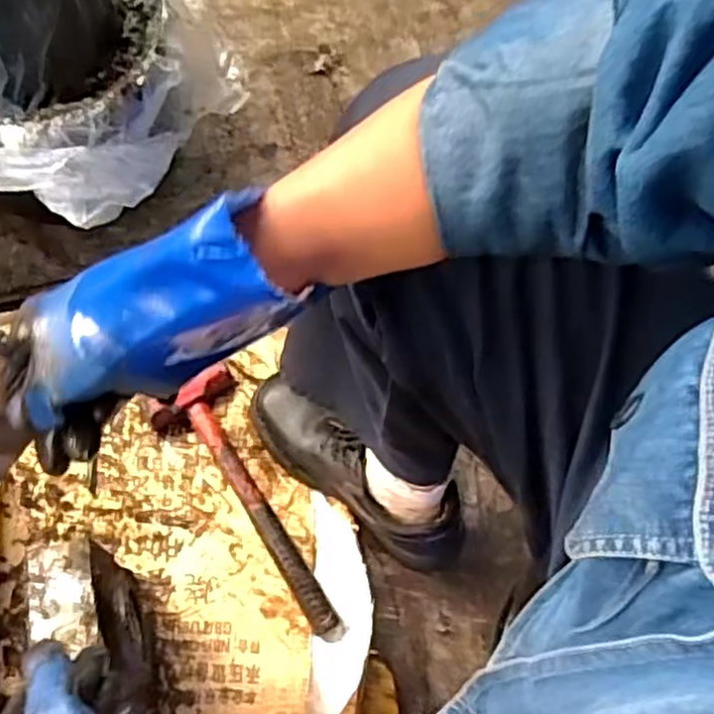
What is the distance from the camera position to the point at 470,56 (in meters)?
0.357

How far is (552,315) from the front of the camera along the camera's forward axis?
439 millimetres

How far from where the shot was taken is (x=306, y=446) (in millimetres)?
757

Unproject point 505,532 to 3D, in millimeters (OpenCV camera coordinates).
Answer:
(147, 193, 806)

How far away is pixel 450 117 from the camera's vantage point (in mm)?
360

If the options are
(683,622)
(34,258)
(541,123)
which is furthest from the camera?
(34,258)

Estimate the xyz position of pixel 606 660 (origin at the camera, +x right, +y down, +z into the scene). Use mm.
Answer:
(85, 111, 273)

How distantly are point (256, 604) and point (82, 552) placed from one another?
21.9 cm

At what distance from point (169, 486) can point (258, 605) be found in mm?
161

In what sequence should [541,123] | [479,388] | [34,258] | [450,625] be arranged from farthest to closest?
1. [34,258]
2. [450,625]
3. [479,388]
4. [541,123]

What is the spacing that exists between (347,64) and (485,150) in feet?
2.279

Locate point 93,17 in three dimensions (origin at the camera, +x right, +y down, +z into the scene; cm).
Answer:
(-32.5, -40.4, 87.6)

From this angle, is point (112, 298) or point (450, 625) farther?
point (450, 625)

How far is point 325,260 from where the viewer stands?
38.5 cm

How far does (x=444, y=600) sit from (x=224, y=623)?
0.231 metres

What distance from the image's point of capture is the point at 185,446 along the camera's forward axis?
30.81 inches

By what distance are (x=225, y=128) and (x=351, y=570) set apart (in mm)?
570

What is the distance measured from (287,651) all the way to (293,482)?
7.13 inches

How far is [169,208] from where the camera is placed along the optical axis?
0.881 meters

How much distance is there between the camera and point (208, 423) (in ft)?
2.537

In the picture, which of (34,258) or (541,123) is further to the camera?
(34,258)

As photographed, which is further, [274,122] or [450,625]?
[274,122]

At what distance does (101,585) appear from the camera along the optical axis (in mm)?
574
